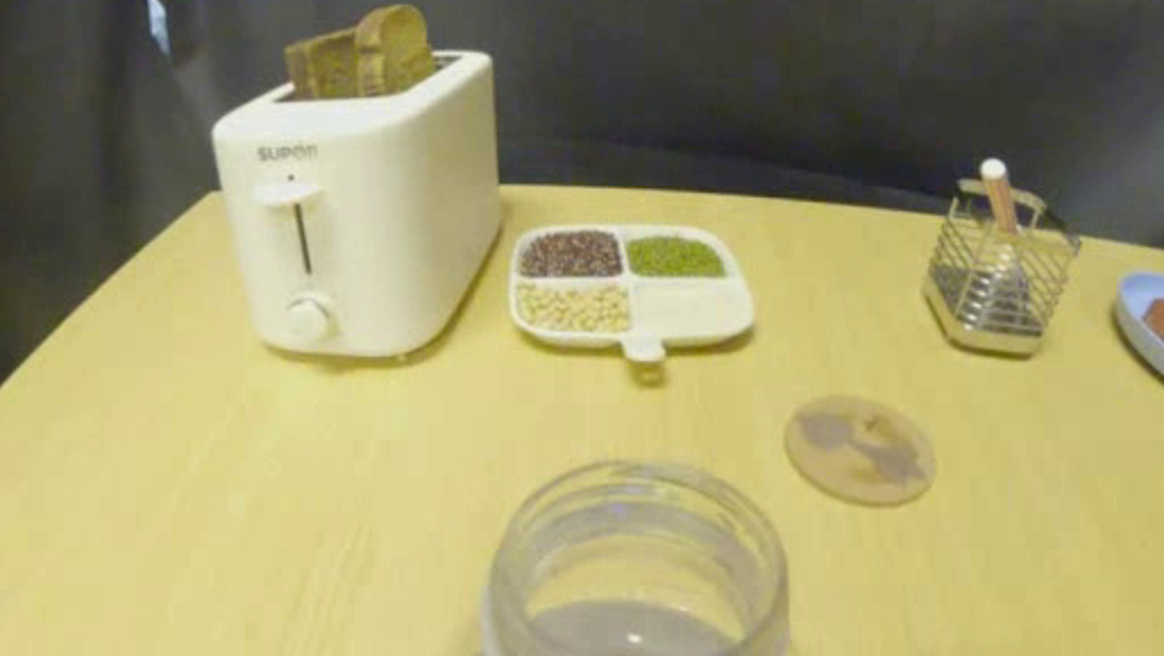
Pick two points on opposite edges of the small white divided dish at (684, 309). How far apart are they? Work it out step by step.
Physical span ≈ 15.1 cm
Opposite edges: (508, 291), (751, 297)
Apparent span = √((751 - 508)² + (297 - 291)²) = 243 px
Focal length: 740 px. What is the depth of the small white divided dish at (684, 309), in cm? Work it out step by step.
Distance from the camera = focal length × physical span / apparent span = 740 × 15.1 / 243 = 46.0 cm
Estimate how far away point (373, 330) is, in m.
0.38
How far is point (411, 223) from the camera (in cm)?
35.5
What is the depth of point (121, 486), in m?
0.31
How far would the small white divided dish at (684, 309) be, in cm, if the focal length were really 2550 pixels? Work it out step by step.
Distance from the camera = focal length × physical span / apparent span = 2550 × 15.1 / 243 = 158.5 cm
